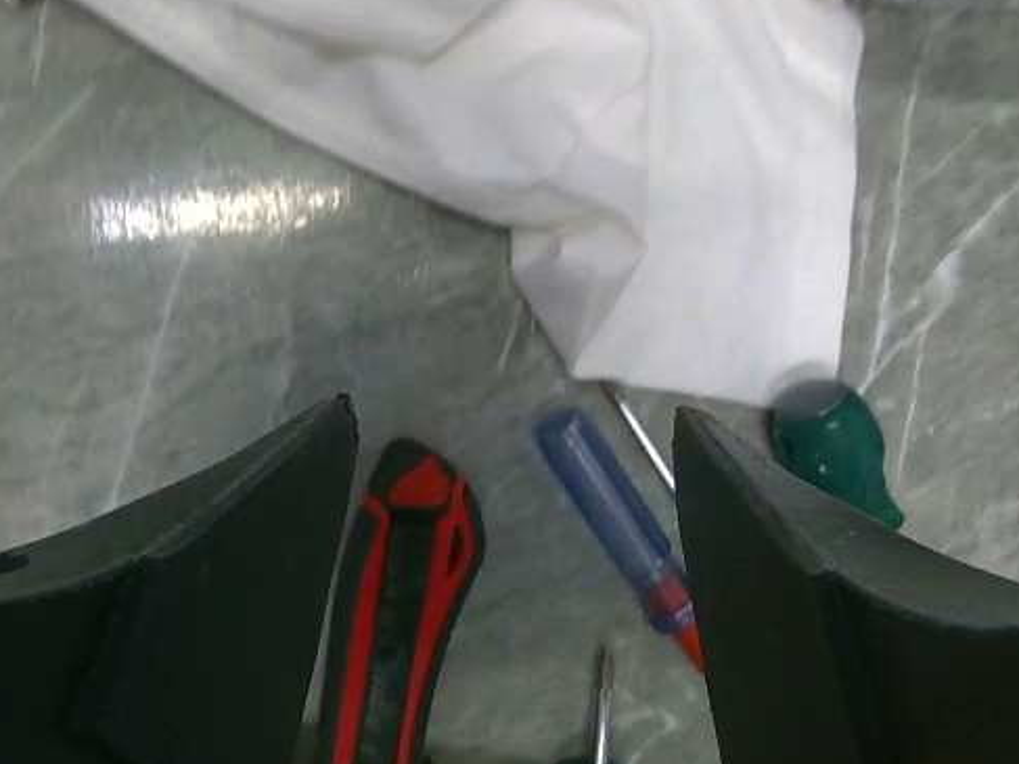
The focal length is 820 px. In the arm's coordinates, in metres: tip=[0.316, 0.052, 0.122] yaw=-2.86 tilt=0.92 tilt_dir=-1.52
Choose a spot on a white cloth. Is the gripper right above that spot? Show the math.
White cloth: at (446, 28)
Spot straight below the gripper: (427, 382)
Offset right in the image ≈ 0.000 m
Offset up in the image ≈ 0.101 m
Image right, in the arm's axes = (cos(yaw), sin(yaw)) = (cos(-2.86), sin(-2.86)) = (-0.961, -0.278)
Image up, in the arm's axes = (-sin(yaw), cos(yaw)) = (0.278, -0.961)
Move = offset right · image right + offset up · image up = 0.000 · (-0.961, -0.278) + 0.101 · (0.278, -0.961) = (0.028, -0.097) m
Goal = tip + move = (0.316, 0.052) + (0.028, -0.097) = (0.344, -0.045) m
Distance to move = √(0.028² + (-0.097)²) = 0.101 m
Lined up (within 0.02 m)? 0.101 ≥ 0.02, so no
